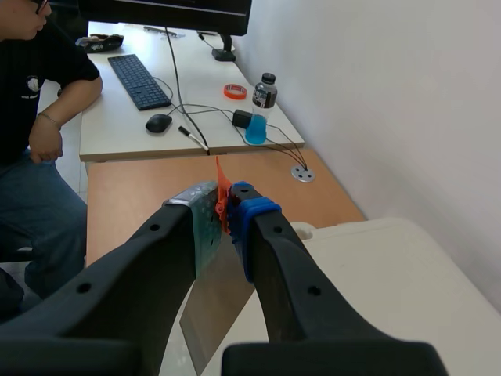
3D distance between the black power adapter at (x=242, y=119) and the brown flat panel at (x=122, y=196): 18 inches.
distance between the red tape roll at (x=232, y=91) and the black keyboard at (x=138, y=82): 14 inches.
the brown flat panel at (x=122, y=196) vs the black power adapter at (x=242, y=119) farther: The black power adapter.
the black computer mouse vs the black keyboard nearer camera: The black computer mouse.
